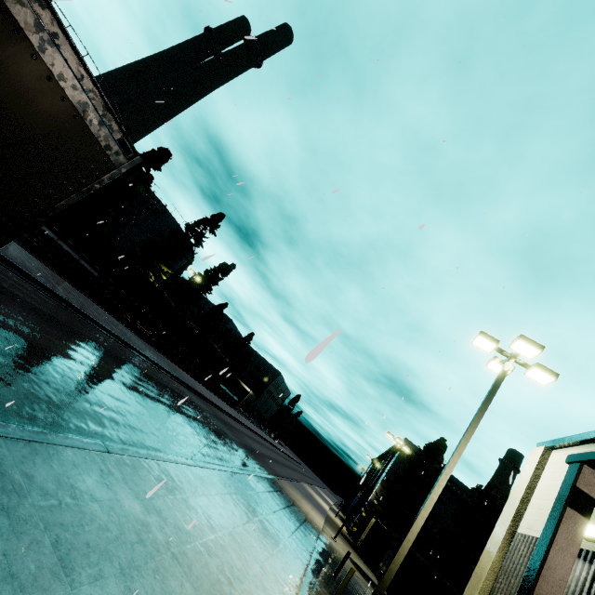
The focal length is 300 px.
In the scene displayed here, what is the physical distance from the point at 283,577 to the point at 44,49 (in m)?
12.3

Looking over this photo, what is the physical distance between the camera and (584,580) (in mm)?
5188

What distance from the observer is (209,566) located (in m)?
6.25

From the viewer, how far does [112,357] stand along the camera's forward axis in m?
15.3

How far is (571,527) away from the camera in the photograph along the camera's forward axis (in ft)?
11.0

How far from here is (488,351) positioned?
10484 millimetres

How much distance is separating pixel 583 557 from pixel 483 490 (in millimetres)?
31825

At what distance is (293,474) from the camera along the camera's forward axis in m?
47.8

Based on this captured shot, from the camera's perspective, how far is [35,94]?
194 centimetres

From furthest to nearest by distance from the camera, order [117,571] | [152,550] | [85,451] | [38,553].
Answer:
[85,451] > [152,550] > [117,571] > [38,553]

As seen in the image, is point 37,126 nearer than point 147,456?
Yes

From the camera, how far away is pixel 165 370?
82.5 feet

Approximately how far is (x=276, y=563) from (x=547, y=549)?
9055 millimetres

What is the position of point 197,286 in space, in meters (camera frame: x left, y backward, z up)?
(16.24, -48.34, 1.74)

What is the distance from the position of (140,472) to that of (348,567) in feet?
66.8

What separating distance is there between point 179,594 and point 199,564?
1.24 meters

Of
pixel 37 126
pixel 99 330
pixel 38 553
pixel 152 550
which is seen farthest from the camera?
pixel 99 330

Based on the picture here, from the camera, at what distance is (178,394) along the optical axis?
21.9m

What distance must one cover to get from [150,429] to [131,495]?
18.2 feet

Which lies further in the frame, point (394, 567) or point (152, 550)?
point (394, 567)

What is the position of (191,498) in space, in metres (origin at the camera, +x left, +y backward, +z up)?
(2.95, -8.23, -5.57)

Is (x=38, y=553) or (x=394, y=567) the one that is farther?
(x=394, y=567)

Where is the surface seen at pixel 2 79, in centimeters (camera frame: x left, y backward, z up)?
(178, -180, 132)
